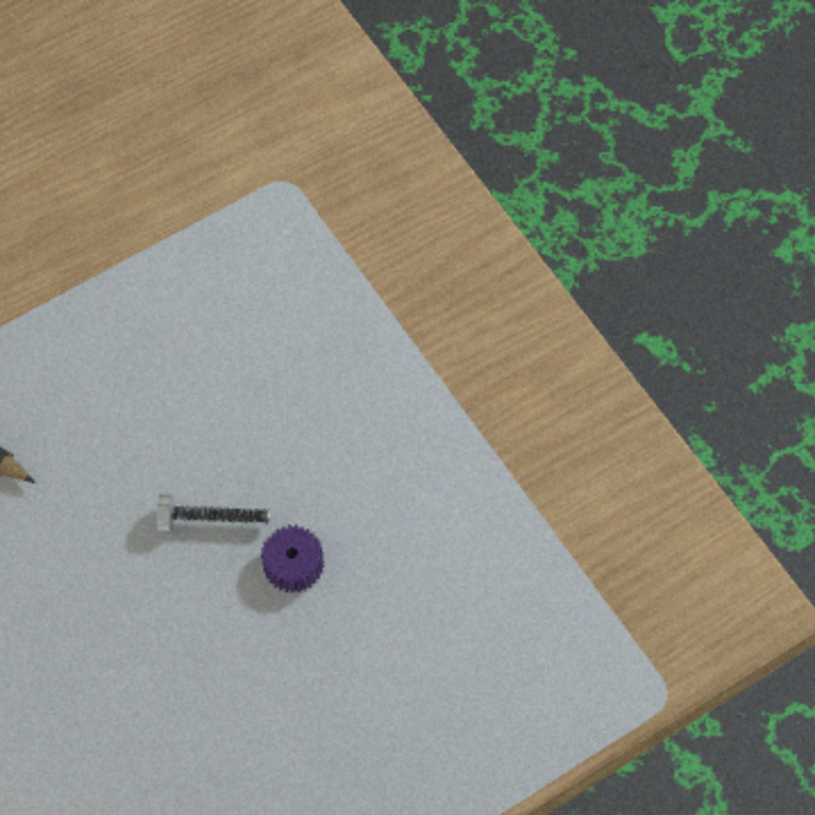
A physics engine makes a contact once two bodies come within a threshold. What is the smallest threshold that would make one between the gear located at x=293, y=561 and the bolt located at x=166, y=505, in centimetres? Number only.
0.7
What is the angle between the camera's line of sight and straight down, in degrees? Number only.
27
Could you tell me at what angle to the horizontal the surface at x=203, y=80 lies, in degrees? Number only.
0
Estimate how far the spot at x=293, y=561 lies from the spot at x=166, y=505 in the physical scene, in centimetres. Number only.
7.0
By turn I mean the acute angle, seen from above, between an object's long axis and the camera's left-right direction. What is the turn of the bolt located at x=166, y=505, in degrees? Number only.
2
